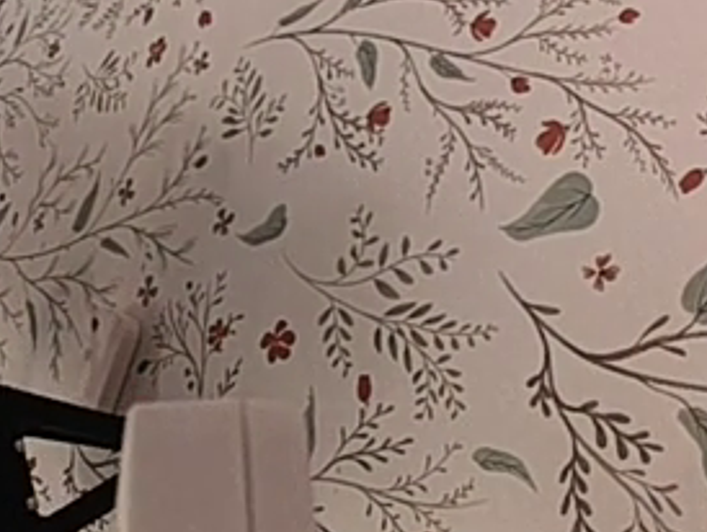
Report the point-to-point distance between pixel (189, 388) and pixel (119, 396). Answer in m. 0.048 metres
distance camera pixel (119, 396)
Answer in m. 0.392 metres
What's the depth to pixel (465, 122)? Answer in m. 0.304 metres
Depth-wise, which is further back, pixel (543, 63) or pixel (703, 102)? Pixel (543, 63)
Looking at this photo, is pixel (362, 479) or pixel (189, 388) farther from where the picture was taken? Pixel (189, 388)
